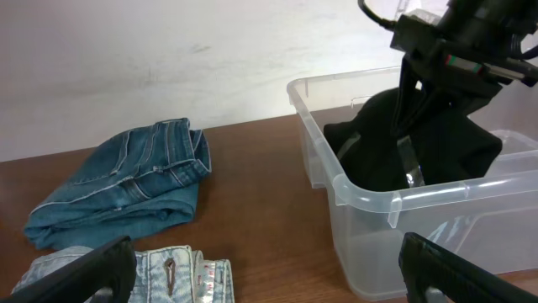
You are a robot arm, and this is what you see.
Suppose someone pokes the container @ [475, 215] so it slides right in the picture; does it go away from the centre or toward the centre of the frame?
away from the centre
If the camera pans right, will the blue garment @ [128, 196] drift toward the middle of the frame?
no
